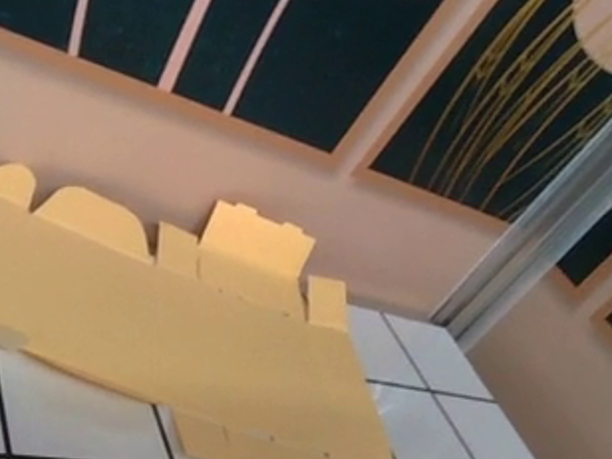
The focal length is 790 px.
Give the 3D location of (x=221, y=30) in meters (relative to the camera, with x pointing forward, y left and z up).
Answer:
(0.545, 0.058, 0.135)

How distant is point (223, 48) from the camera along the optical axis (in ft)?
1.818

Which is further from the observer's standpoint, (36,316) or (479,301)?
(479,301)

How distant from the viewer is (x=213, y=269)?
0.622 metres

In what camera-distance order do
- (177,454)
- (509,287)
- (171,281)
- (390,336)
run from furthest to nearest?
1. (509,287)
2. (390,336)
3. (171,281)
4. (177,454)

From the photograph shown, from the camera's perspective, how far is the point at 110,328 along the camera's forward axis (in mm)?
485

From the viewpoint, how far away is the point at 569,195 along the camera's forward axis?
0.800 metres

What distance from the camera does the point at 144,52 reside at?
1.741 ft

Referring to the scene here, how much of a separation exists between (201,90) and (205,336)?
17.6 cm

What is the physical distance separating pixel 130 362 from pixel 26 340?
7.0cm

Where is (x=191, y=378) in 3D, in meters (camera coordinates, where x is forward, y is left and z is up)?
(0.500, 0.074, -0.097)

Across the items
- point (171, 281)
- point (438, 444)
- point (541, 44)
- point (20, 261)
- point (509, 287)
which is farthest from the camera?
point (509, 287)

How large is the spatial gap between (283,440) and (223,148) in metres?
0.228

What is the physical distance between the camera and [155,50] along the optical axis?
533 mm

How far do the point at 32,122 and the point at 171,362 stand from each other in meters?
0.190

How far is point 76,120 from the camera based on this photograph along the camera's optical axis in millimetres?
539

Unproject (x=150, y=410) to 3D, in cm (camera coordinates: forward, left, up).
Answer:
(45.6, 9.3, -10.8)

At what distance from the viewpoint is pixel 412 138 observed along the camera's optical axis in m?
0.685

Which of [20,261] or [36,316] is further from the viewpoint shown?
[20,261]

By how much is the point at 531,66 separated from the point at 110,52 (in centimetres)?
35.4

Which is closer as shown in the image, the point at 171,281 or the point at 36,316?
the point at 36,316

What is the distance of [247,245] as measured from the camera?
2.128ft

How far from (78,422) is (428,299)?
1.644 feet
